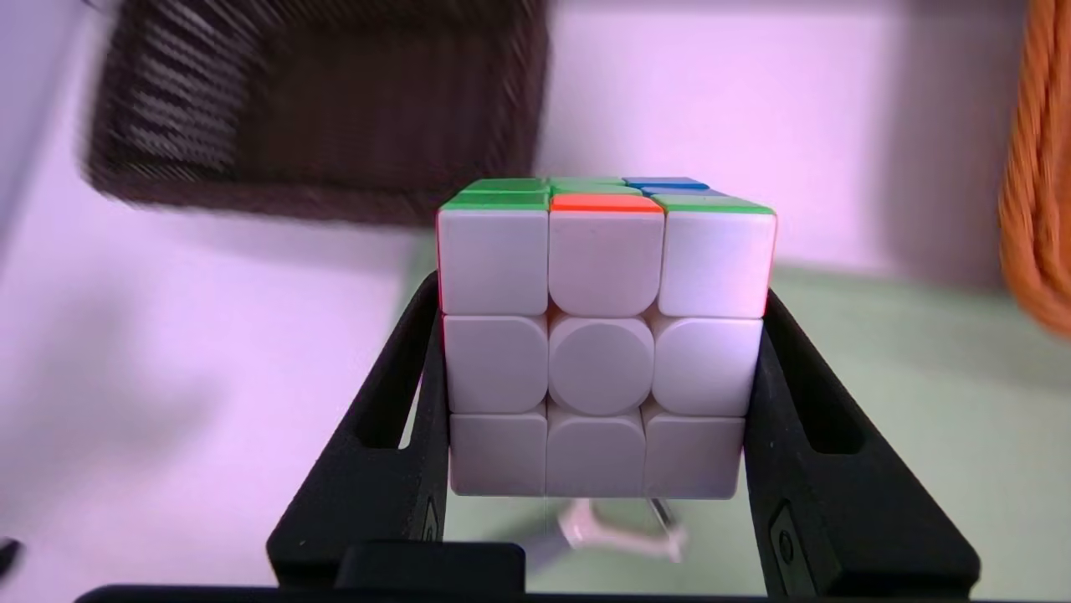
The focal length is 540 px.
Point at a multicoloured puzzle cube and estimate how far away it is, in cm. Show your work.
Position in the image: (602, 353)
Opposite edges: (444, 337), (759, 337)
Size in the image = 759 − 444 = 315 px
Physical size ≈ 5.9 cm
Depth = focal length × physical size ÷ size in the image = 540 × 5.9 ÷ 315 = 10.1 cm
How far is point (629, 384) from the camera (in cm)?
10.5
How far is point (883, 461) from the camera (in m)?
0.078
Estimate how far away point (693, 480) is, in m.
0.111
